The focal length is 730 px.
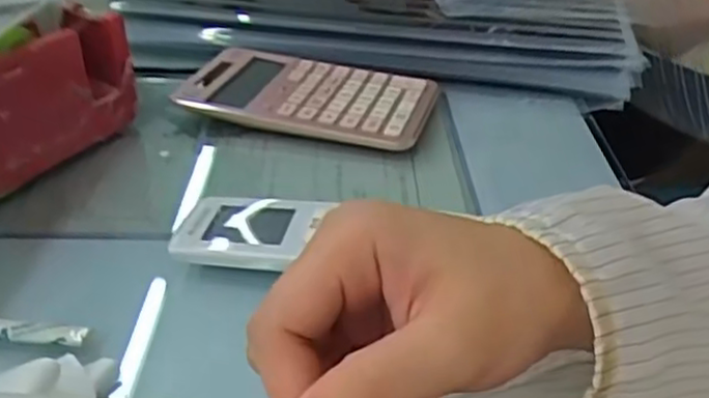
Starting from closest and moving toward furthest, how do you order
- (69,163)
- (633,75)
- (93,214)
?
(93,214)
(69,163)
(633,75)

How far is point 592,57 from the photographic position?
1.885 ft

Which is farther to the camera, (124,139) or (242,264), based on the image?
(124,139)

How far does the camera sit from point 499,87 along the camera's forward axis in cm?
57.3

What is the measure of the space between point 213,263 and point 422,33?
0.32 metres

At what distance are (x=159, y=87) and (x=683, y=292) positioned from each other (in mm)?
447

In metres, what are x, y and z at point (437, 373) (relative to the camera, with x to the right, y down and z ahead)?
(0.022, 0.047, 0.198)

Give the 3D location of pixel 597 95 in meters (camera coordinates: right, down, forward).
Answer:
(0.185, -0.079, 0.559)

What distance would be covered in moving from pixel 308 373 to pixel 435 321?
39 millimetres

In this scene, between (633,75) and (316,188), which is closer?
(316,188)

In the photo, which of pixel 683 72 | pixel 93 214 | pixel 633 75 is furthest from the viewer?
pixel 683 72

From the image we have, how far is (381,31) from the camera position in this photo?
0.61m

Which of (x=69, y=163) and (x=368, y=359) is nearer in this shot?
(x=368, y=359)

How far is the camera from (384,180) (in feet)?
1.56

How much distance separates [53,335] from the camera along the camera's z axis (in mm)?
334

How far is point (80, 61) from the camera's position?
46.7 cm

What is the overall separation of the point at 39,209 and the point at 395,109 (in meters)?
0.24

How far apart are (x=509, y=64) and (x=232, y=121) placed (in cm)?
22.4

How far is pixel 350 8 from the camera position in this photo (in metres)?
1.03

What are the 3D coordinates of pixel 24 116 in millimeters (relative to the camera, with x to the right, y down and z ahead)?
(-197, -49, 438)

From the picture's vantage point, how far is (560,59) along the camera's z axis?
22.86 inches

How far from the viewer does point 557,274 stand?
222 millimetres

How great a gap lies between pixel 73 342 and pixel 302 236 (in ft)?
0.39
